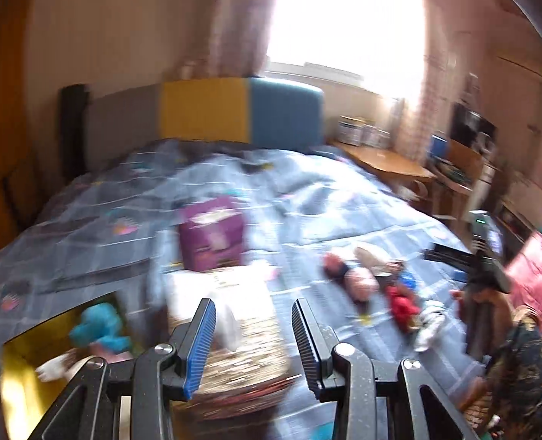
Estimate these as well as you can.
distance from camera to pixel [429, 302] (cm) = 36.9
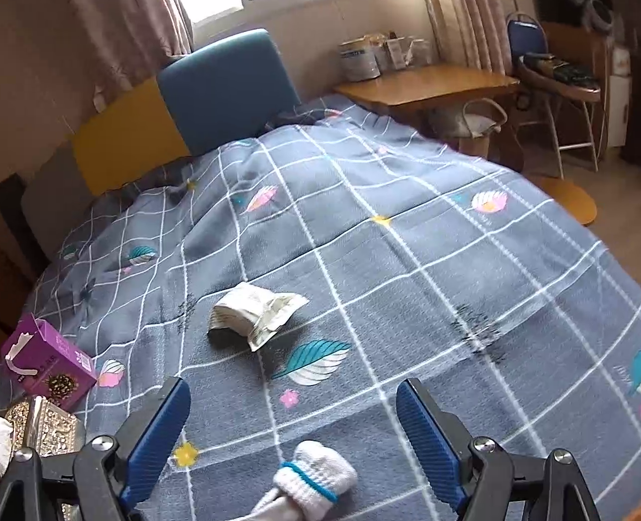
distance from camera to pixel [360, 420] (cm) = 24.5
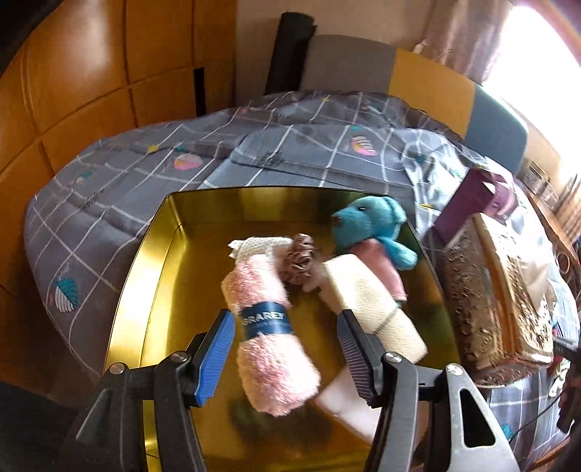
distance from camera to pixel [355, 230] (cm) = 19.9
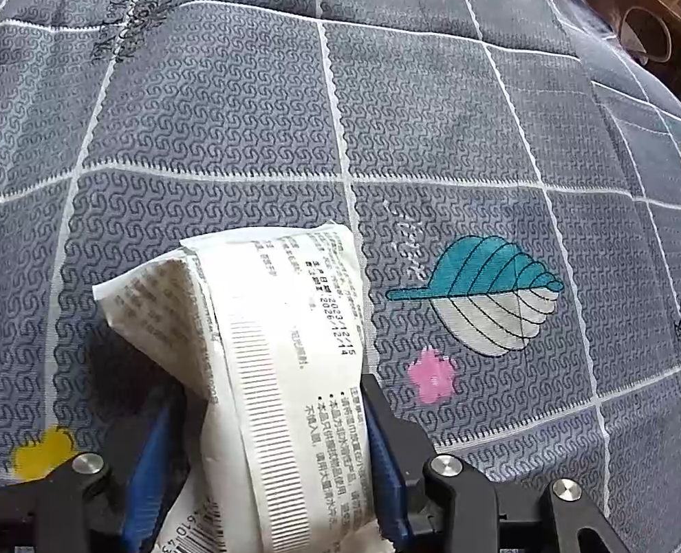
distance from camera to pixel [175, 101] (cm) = 15.7
